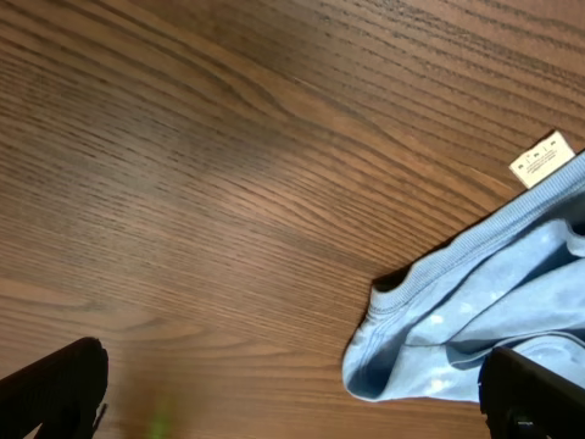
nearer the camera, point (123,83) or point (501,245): point (123,83)
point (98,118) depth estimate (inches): 6.6
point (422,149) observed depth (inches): 7.5
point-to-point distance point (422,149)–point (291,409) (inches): 9.2
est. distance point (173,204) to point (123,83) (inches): 2.4
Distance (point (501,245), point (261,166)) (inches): 5.8
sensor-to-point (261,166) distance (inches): 7.4
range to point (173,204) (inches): 7.7
